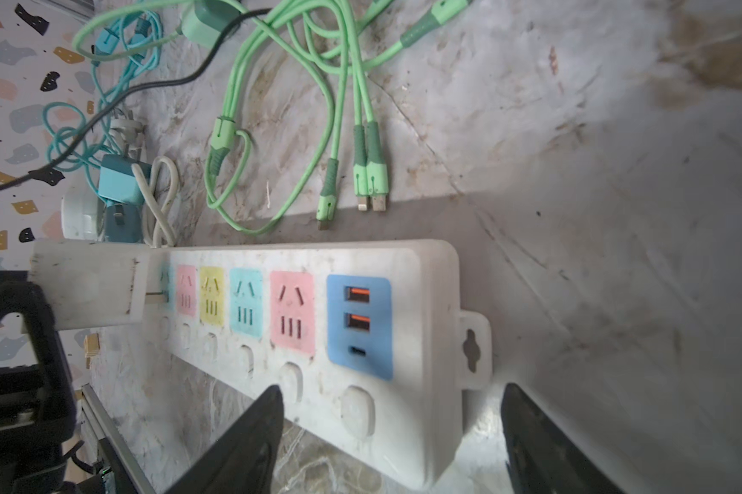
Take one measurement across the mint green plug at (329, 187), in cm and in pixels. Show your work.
Physical size ≈ 3.7 cm
Edges: (322, 229), (335, 159)
Size in pixels = √((335 − 322)² + (229 − 159)²) = 71 px
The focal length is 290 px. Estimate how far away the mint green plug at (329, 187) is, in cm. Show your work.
Depth = focal length × physical size / size in pixels = 290 × 3.7 / 71 = 15.1 cm
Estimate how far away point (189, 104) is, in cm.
28.3
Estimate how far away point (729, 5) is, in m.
0.075
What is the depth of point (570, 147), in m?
0.096
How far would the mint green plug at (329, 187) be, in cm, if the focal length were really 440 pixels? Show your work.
Depth = focal length × physical size / size in pixels = 440 × 3.7 / 71 = 22.9 cm
